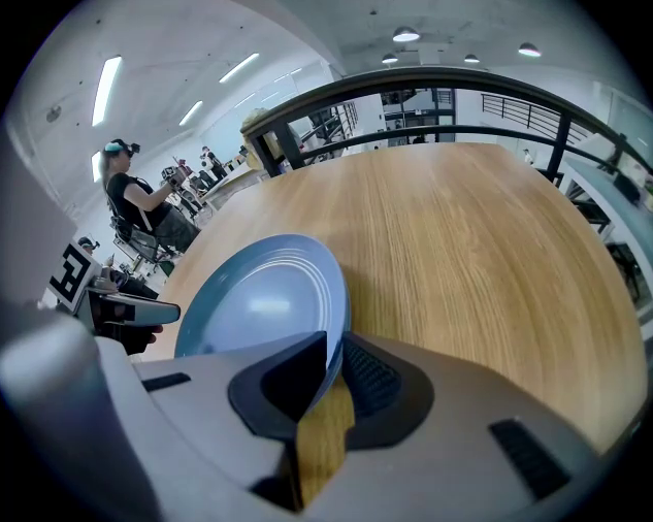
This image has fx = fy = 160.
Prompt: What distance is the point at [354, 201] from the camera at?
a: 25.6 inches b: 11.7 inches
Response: b: 11.7 inches

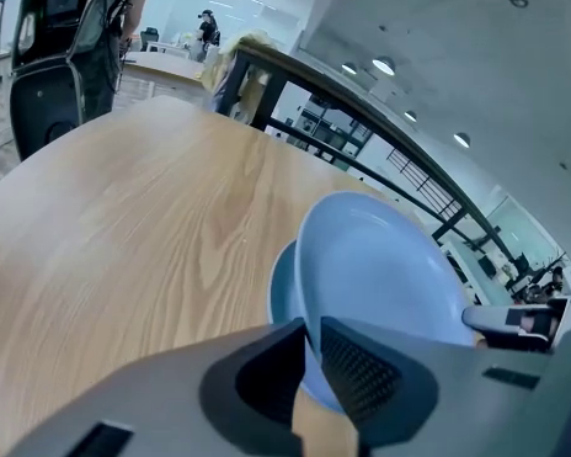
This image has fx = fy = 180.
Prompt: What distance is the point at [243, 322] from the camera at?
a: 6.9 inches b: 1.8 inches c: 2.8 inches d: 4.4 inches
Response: a: 6.9 inches

